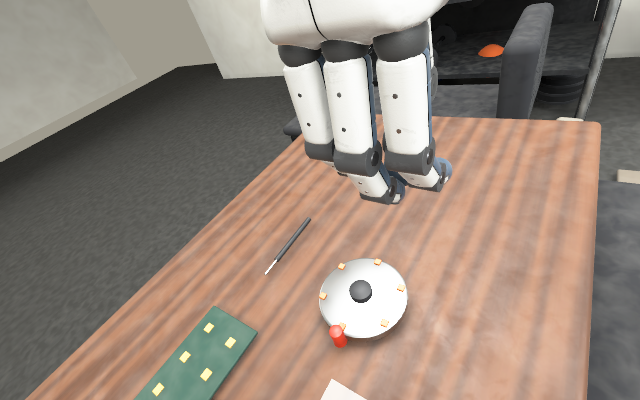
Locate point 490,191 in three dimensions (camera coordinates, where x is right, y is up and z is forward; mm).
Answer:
(374, 19, 678)

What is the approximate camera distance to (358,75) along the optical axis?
0.395 feet

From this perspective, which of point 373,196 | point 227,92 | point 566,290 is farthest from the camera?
point 227,92

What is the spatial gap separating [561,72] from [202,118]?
11.361 feet

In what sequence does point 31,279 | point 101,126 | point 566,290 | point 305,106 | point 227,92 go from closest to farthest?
point 305,106
point 566,290
point 31,279
point 227,92
point 101,126

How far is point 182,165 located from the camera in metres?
2.930

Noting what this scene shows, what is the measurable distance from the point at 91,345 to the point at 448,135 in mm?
1005

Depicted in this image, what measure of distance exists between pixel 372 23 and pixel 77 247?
2951mm

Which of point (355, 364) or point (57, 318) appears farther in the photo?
point (57, 318)

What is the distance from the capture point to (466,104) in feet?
4.569

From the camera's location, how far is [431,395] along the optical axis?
429 mm

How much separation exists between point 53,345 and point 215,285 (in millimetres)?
1678

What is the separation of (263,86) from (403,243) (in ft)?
12.740

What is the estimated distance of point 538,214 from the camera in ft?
1.973

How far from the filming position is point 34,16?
5.417 m

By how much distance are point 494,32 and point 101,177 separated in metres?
3.853

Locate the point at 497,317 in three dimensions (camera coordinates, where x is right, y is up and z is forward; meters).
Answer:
(0.277, -0.183, 0.482)

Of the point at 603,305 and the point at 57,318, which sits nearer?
the point at 603,305

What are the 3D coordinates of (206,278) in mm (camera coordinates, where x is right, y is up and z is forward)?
(-261, -181, 711)

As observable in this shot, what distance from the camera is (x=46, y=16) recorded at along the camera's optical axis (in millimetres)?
5540

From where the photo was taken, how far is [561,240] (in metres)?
0.548

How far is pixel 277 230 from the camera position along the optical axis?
2.523ft

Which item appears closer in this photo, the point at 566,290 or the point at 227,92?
the point at 566,290
